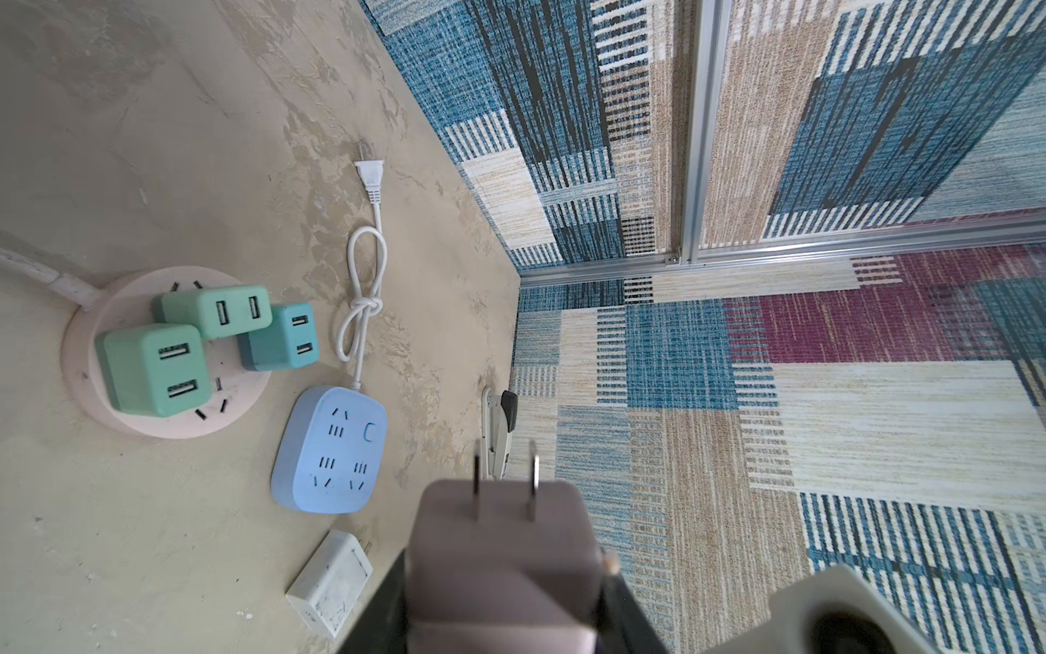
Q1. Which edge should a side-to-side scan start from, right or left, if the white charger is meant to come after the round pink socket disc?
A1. Left.

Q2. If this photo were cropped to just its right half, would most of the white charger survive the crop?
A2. No.

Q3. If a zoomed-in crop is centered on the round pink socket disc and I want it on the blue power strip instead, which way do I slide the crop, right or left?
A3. Right.

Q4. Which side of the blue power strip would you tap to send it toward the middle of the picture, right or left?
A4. Left.

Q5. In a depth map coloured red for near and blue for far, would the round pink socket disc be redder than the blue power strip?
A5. Yes.

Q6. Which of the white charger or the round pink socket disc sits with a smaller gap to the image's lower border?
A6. The white charger.

